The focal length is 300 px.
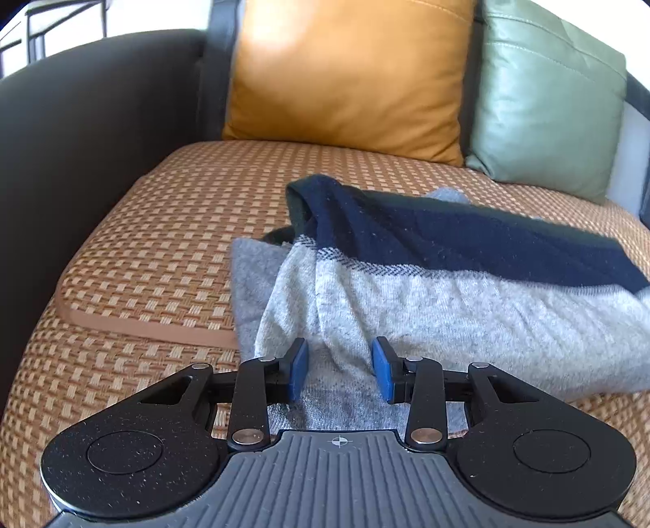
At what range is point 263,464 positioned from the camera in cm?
5.2

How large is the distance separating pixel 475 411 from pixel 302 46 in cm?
49.5

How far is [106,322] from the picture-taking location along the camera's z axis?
0.17m

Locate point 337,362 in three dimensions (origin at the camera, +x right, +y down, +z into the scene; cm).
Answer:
(-0.1, 4.1, 14.3)

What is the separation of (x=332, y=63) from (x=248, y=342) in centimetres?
42.2

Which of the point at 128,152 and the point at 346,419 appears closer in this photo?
the point at 346,419

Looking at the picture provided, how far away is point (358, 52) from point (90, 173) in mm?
402

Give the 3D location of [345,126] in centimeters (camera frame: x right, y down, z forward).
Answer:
(0.9, -23.8, 43.9)

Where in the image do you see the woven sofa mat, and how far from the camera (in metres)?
(162,252), 0.242 metres

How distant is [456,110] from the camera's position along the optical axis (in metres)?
0.42

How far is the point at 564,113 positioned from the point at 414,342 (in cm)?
54.8

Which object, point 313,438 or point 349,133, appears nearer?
point 313,438

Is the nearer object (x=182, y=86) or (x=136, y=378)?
(x=136, y=378)

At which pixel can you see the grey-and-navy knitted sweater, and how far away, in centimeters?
(426,284), 19.5 centimeters

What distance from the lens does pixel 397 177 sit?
0.38 m

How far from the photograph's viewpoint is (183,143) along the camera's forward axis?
1.518 feet

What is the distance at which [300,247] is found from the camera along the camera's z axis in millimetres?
196

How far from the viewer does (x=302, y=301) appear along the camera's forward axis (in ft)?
0.54

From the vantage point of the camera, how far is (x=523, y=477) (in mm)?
42
